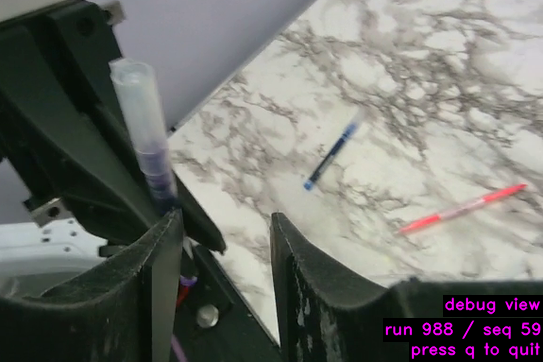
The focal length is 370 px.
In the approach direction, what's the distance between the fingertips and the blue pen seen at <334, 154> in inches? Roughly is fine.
11
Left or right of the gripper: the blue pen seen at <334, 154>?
right
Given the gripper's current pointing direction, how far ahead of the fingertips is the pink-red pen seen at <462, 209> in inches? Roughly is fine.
6
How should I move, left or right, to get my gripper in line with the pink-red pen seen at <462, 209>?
right
